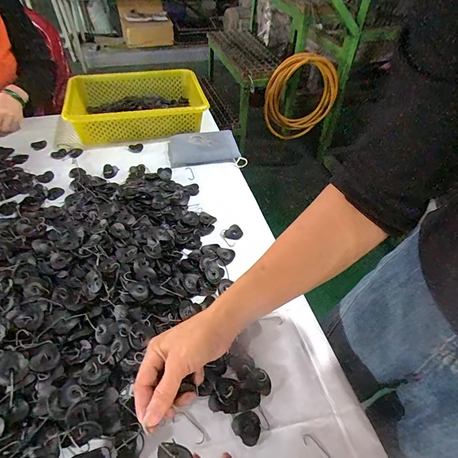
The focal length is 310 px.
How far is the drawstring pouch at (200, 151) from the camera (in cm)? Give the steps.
Edges: (168, 152), (237, 146)
Physical size ≈ 17.6 cm
Size in pixels = √((237 − 168)² + (152 − 146)²) = 69 px
Distance = focal length × physical size ÷ size in pixels = 310 × 17.6 ÷ 69 = 79.1 cm
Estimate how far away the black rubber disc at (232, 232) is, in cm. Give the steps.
Edges: (223, 233), (243, 233)
Physical size ≈ 4.0 cm
Size in pixels = 243 − 223 = 20 px
Distance = focal length × physical size ÷ size in pixels = 310 × 4.0 ÷ 20 = 62.0 cm
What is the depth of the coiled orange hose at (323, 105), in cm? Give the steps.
Edges: (298, 52), (298, 137)
Physical size ≈ 42.3 cm
Size in pixels = 137 − 52 = 85 px
Distance = focal length × physical size ÷ size in pixels = 310 × 42.3 ÷ 85 = 154.3 cm
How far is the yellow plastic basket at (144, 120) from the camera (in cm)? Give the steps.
Edges: (61, 113), (209, 104)
Physical size ≈ 41.2 cm
Size in pixels = √((209 − 61)² + (113 − 104)²) = 148 px
Distance = focal length × physical size ÷ size in pixels = 310 × 41.2 ÷ 148 = 86.3 cm
